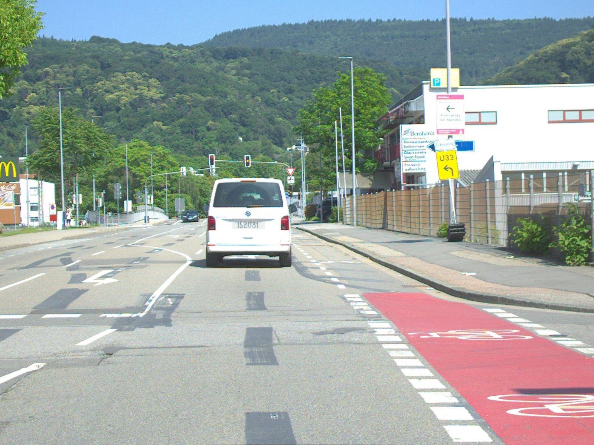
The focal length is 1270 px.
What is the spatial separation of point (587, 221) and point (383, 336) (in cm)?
1067

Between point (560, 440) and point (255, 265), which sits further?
point (255, 265)

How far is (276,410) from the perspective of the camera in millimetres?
8896

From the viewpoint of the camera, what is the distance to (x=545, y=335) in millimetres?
13968

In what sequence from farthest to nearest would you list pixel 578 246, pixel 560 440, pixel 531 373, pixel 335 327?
pixel 578 246 > pixel 335 327 > pixel 531 373 > pixel 560 440

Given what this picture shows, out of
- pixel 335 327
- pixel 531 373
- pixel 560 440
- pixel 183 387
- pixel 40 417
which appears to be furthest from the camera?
pixel 335 327

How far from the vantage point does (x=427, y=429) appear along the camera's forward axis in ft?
26.7

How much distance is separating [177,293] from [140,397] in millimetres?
10963

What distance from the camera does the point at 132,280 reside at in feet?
76.9

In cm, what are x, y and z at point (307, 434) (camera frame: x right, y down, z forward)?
(7, 133, 805)

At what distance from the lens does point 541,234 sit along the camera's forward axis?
2631 centimetres

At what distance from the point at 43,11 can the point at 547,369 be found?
34730mm

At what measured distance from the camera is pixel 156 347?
1323 cm

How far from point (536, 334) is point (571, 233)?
9.77 metres

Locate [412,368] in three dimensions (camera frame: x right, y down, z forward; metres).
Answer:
(1.02, 1.28, 11.24)

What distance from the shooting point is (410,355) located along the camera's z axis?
12241mm

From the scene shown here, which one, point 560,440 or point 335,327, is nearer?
point 560,440

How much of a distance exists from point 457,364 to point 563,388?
64.2 inches

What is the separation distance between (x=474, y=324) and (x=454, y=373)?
4380 millimetres

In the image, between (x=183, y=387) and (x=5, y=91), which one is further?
(x=5, y=91)

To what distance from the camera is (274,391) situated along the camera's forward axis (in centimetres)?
982

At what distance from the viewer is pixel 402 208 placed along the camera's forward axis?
53.2 meters

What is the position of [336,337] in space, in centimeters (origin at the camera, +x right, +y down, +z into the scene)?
(42, 123, 1374)
